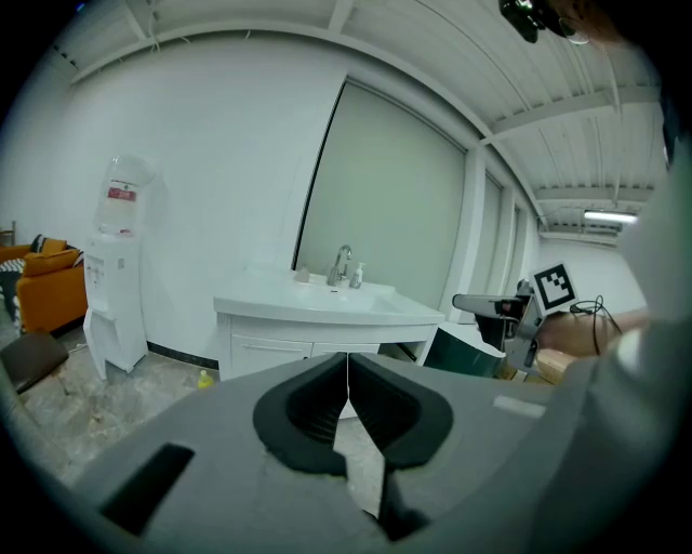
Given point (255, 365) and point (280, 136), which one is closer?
point (255, 365)

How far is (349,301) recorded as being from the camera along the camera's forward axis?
89.6 centimetres

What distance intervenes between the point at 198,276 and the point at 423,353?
135.8 centimetres

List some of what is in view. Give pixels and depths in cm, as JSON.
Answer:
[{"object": "bottle", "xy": [356, 278], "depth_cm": 102.6}]

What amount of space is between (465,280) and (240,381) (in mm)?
1939

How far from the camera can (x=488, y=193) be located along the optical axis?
63.81 inches

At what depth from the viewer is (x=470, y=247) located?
4.761 feet

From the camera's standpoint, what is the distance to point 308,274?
3.012 ft

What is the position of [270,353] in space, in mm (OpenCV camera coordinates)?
(-275, 284, 529)

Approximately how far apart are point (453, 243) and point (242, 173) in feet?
6.323

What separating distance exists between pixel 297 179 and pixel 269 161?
0.203 metres

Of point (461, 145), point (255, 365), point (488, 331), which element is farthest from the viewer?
point (461, 145)

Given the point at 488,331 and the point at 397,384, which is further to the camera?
the point at 488,331

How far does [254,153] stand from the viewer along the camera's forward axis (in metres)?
0.757

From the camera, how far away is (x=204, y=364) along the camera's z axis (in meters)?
0.859

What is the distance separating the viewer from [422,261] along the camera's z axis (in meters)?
1.435

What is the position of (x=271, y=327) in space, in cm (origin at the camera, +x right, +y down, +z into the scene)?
(-25.3, 17.7, 51.1)

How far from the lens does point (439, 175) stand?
4.483 ft
